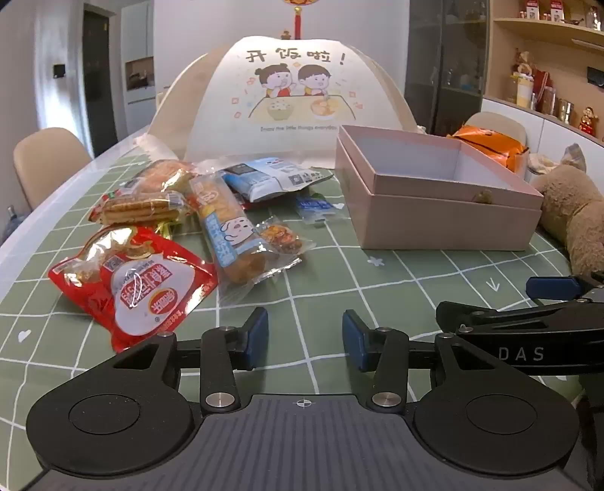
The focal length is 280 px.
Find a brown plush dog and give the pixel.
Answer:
(574, 212)

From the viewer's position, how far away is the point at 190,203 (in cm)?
25.3

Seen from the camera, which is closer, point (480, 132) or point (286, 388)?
point (286, 388)

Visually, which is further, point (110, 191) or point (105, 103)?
point (105, 103)

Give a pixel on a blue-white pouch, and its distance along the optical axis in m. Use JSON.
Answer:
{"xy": [272, 179], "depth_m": 0.280}

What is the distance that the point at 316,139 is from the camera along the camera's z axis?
409 millimetres

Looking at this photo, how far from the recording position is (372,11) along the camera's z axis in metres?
1.447

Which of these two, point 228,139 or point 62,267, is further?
point 228,139

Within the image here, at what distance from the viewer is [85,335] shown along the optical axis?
0.472 ft

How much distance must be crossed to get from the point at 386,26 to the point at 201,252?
220.7 cm

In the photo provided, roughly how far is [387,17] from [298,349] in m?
2.297

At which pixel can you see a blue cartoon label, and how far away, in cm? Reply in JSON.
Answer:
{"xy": [230, 230], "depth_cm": 19.9}

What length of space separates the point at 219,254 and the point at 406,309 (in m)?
0.132

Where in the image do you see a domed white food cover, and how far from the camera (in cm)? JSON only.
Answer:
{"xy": [298, 98], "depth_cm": 40.5}

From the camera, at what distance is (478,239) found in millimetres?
233

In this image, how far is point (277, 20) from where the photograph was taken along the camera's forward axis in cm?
142.3

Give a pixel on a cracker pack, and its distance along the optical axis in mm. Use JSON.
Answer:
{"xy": [140, 210], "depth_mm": 222}

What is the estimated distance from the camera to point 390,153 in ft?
1.226

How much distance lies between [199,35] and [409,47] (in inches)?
58.71

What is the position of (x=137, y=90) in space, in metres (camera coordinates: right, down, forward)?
(-2.327, -2.248, 3.004)

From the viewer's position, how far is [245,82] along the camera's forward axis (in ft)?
1.281

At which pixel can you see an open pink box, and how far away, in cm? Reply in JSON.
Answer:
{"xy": [446, 215], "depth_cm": 21.8}

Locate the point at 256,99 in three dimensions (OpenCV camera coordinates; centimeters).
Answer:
(-7.2, -23.6, 39.5)
